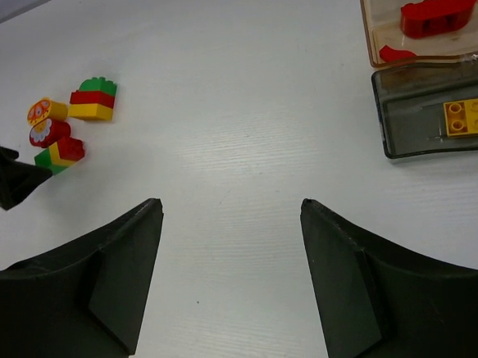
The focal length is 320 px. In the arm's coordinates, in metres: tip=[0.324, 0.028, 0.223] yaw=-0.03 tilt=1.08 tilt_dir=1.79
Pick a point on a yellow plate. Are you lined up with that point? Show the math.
Yellow plate: at (471, 116)
Spot straight below the gripper: (319, 211)
Gap right in the picture ≈ 0.141 m
Gap up in the picture ≈ 0.081 m
Picture right, in the arm's axes = (cos(yaw), sin(yaw)) = (cos(-0.03), sin(-0.03)) = (1.000, -0.030)
Picture up, in the arm's axes = (-sin(yaw), cos(yaw)) = (0.030, 1.000)
Move = gap right · picture right + gap up · picture up = 0.141 · (1.000, -0.030) + 0.081 · (0.030, 1.000) = (0.143, 0.077) m
Goal = tip + move = (0.324, 0.028) + (0.143, 0.077) = (0.467, 0.105) m
Length of the move = √(0.143² + 0.077²) = 0.162 m
Lined up (within 0.02 m)? 0.162 ≥ 0.02, so no
